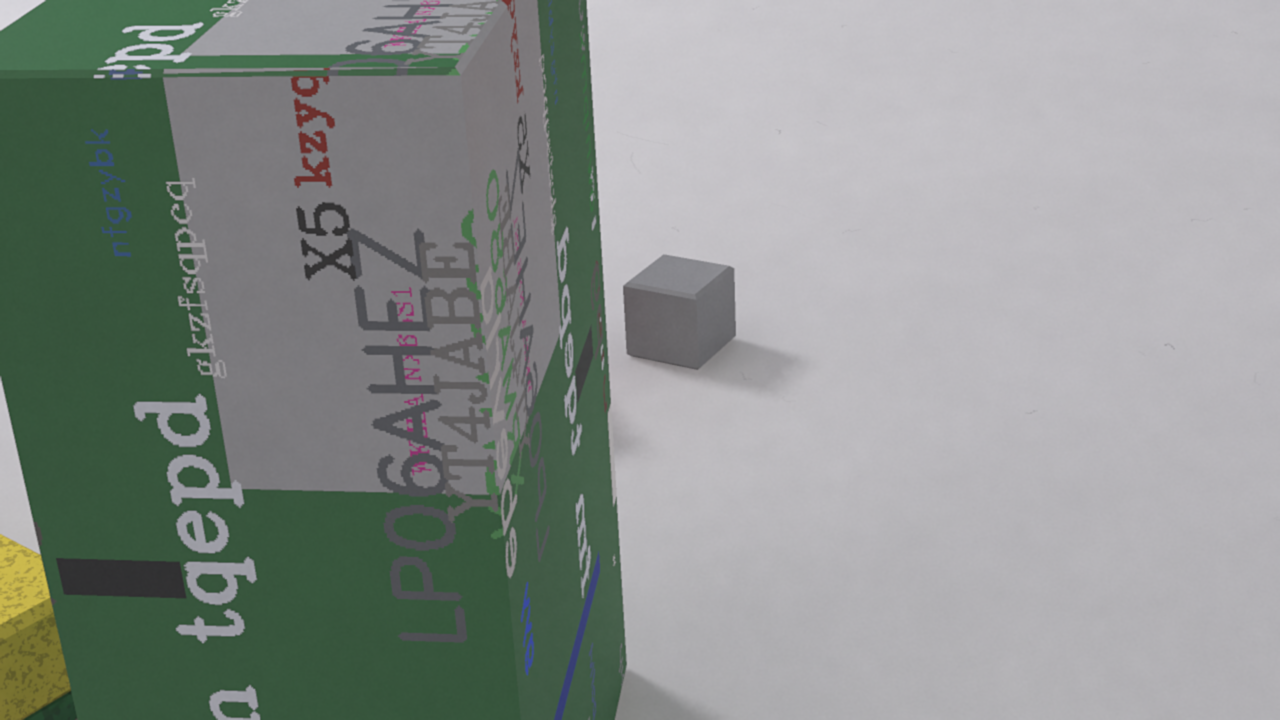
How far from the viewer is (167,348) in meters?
0.241

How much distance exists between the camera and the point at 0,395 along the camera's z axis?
493 millimetres

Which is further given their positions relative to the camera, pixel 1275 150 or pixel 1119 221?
pixel 1275 150

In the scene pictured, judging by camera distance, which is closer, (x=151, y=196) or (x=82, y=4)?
(x=151, y=196)

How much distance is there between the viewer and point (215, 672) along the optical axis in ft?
0.866

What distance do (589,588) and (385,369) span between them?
94 mm

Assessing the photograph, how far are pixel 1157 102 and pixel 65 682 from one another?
1.478ft

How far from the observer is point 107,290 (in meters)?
0.238

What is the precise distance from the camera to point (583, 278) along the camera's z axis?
1.017 ft

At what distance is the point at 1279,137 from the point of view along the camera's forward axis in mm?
622

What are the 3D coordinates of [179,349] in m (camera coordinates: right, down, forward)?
(-0.060, -0.001, 0.241)

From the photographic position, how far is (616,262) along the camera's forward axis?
55.3 cm

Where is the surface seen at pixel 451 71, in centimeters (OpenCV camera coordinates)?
(-2.2, -3.4, 21.9)

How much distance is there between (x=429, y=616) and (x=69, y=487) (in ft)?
0.171

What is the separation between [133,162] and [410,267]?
0.120ft

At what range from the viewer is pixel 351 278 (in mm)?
233

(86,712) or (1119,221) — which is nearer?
(86,712)
